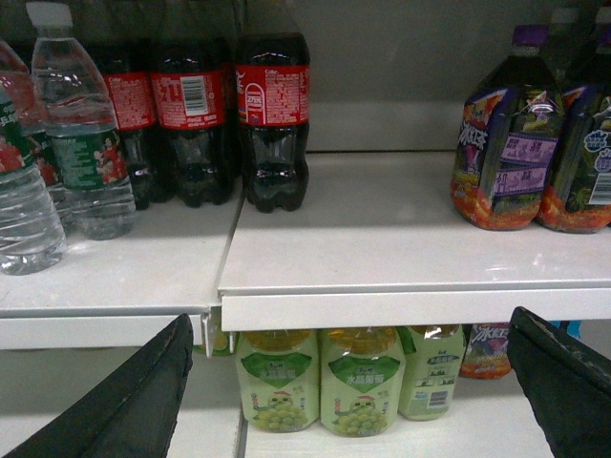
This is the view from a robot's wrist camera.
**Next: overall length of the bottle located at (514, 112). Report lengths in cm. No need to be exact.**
approx. 20 centimetres

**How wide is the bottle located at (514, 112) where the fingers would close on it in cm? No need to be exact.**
approx. 9 centimetres

